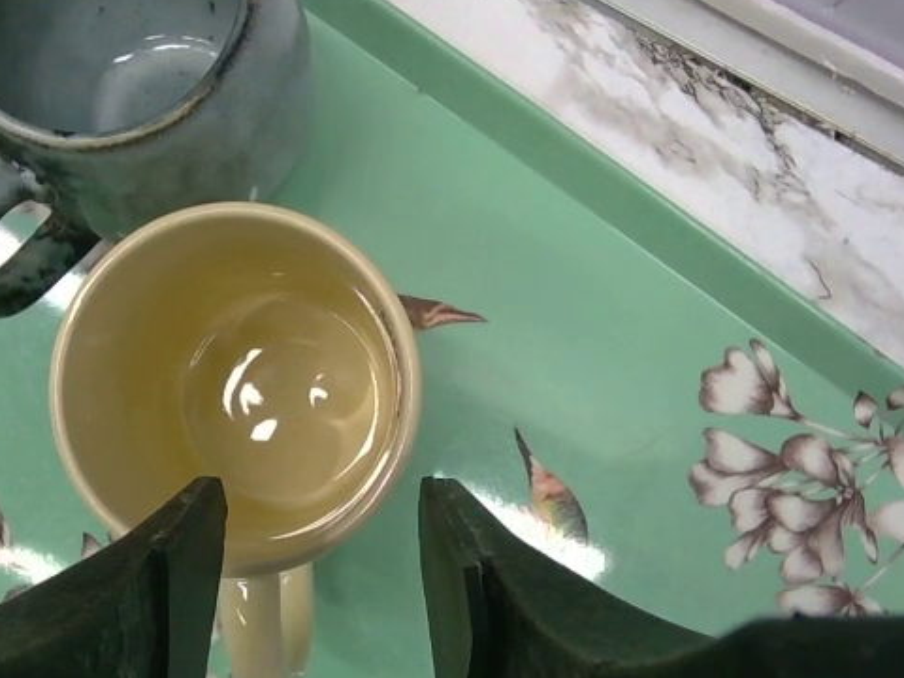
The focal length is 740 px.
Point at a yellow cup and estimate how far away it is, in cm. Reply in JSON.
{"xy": [236, 347], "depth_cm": 24.8}
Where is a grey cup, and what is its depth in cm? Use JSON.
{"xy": [129, 80], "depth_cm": 24.9}
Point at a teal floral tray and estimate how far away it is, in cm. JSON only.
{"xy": [643, 403], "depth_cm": 25.2}
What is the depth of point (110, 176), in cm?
17.9
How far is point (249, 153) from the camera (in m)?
0.194
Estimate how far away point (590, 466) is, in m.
0.251
